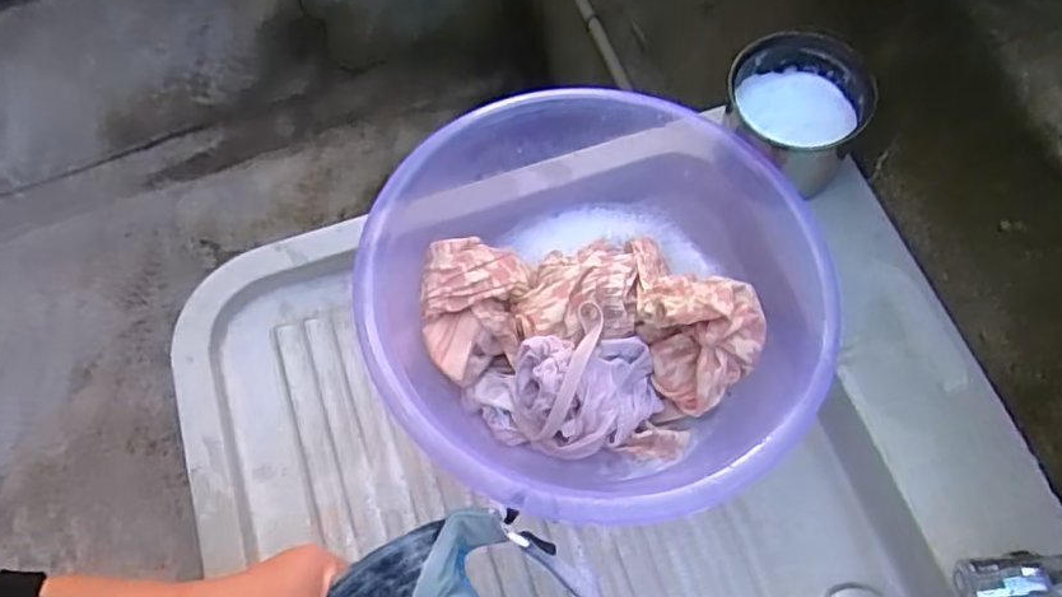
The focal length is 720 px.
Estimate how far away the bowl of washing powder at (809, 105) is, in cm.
56.0
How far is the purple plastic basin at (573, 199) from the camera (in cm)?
52.7
